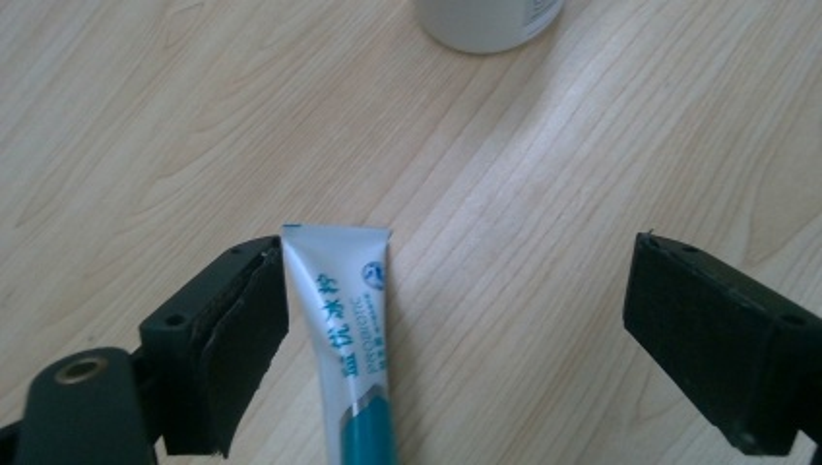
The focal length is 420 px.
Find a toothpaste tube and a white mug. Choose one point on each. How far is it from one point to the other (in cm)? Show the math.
Toothpaste tube: pixel (334, 254), depth ≈ 16.2 cm
White mug: pixel (481, 26), depth ≈ 16.7 cm
Offset in the image plane ≈ 10.8 cm
Depth offset = 16.7 - 16.2 = 0.5 cm
Total distance = √(offset in the image plane² + depth offset²) = √(10.8² + 0.5²) = 10.8 cm
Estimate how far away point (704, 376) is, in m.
0.076
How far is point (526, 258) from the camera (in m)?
0.170
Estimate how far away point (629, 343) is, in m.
0.157
